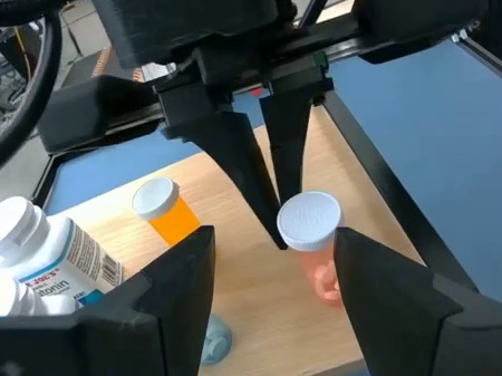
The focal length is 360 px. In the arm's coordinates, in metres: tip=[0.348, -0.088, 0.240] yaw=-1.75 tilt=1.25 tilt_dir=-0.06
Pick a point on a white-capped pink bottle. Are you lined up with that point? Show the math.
White-capped pink bottle: pixel (312, 242)
Going straight down, the gripper lands at: (330, 359)
Gap right in the image: about 0.008 m, after correcting for the viewing angle (in raw pixels, the point is left of the landing spot)
Gap up in the image: about 0.018 m
Image right, in the arm's axes = (cos(yaw), sin(yaw)) = (cos(-1.75), sin(-1.75)) = (-0.178, -0.984)
Image up, in the arm's axes = (-sin(yaw), cos(yaw)) = (0.984, -0.178)
Move = gap right * image right + gap up * image up = 0.008 * (-0.178, -0.984) + 0.018 * (0.984, -0.178) = (0.016, -0.011) m
New position = tip + move = (0.348, -0.088) + (0.016, -0.011) = (0.364, -0.099) m
Length of the move = sqrt(0.016^2 + (-0.011)^2) = 0.019 m
Lined up (within 0.02 m)? 0.019 < 0.02, so yes
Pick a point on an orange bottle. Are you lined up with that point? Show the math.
Orange bottle: pixel (165, 211)
Going straight down, the gripper lands at: (330, 359)
Gap right in the image: about -0.066 m
Gap up in the image: about 0.064 m
Image right, in the arm's axes = (cos(yaw), sin(yaw)) = (cos(-1.75), sin(-1.75)) = (-0.178, -0.984)
Image up, in the arm's axes = (-sin(yaw), cos(yaw)) = (0.984, -0.178)
Move = gap right * image right + gap up * image up = -0.066 * (-0.178, -0.984) + 0.064 * (0.984, -0.178) = (0.075, 0.054) m
New position = tip + move = (0.348, -0.088) + (0.075, 0.054) = (0.423, -0.034) m
Length of the move = sqrt(0.075^2 + 0.054^2) = 0.092 m
Lined up (within 0.02 m)? 0.092 >= 0.02, so no
